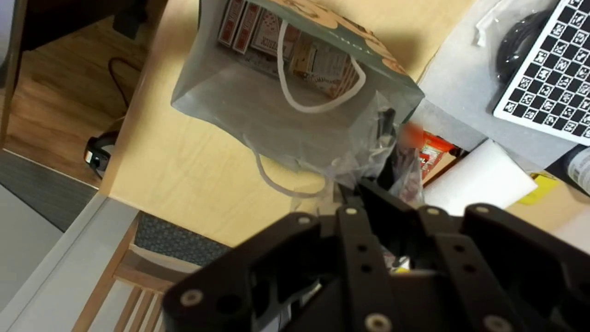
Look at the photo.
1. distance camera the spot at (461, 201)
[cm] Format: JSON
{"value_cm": 58.4}
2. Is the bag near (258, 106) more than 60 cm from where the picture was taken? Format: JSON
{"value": false}
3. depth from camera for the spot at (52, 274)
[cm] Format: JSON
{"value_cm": 118.2}
